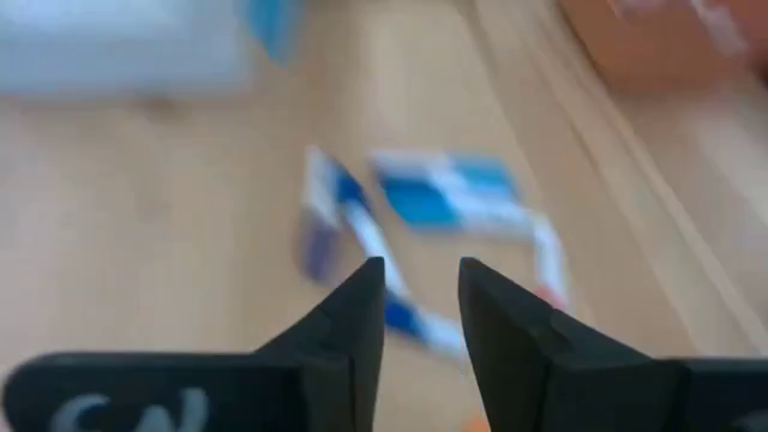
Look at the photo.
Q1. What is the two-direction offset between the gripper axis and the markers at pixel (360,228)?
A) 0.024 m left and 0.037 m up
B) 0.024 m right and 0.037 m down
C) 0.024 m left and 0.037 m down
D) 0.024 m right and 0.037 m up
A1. C) 0.024 m left and 0.037 m down

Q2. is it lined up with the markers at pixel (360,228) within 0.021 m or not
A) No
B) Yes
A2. A) No

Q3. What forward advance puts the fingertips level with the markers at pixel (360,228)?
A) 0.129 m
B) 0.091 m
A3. A) 0.129 m

